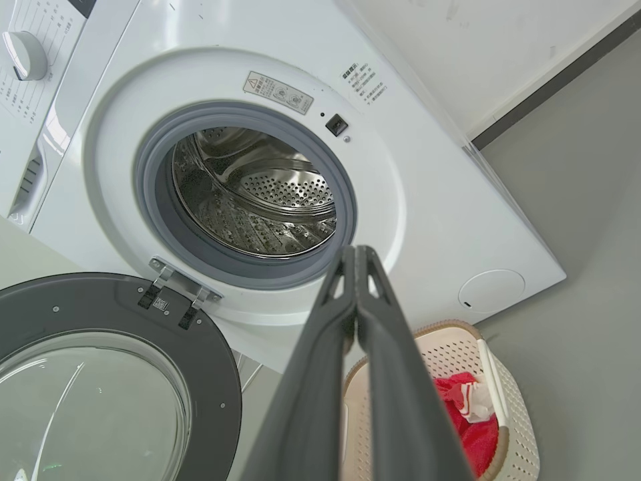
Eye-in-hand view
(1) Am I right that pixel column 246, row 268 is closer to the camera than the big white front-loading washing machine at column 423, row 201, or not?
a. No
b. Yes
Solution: a. No
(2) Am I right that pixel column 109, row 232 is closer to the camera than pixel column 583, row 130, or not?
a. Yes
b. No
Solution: a. Yes
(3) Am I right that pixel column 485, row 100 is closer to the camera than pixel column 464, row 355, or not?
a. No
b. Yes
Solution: a. No
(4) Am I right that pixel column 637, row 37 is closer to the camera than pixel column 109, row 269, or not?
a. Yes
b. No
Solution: b. No
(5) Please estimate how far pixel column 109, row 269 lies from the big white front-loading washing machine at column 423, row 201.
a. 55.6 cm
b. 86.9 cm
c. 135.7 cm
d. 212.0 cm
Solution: a. 55.6 cm
